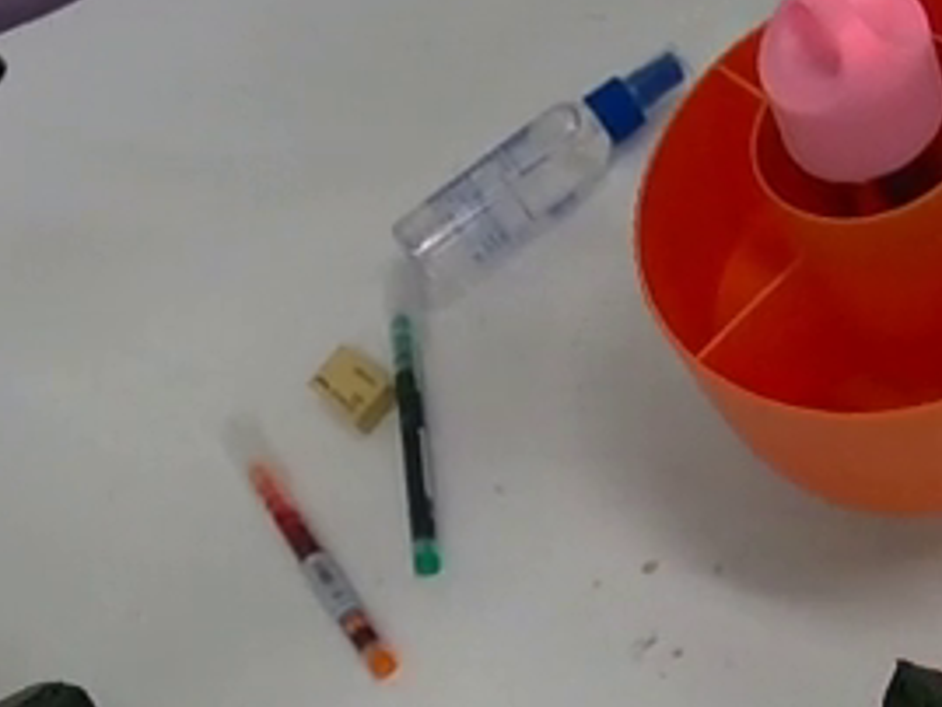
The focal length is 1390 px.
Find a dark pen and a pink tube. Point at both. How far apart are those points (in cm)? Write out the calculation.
Dark pen: at (414, 428), depth ≈ 52.7 cm
Pink tube: at (845, 68), depth ≈ 32.3 cm
Difference across the image ≈ 13.7 cm
Depth difference = 52.7 - 32.3 = 20.4 cm
Total distance = sqrt(difference across the image^2 + depth difference^2) = sqrt(13.7^2 + 20.4^2) = 24.6 cm
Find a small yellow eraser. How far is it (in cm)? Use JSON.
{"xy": [348, 390], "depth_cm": 54.1}
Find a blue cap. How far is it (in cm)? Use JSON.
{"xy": [614, 110], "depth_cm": 52.9}
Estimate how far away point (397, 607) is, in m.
0.507
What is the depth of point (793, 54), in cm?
33.5
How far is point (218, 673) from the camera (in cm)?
52.9
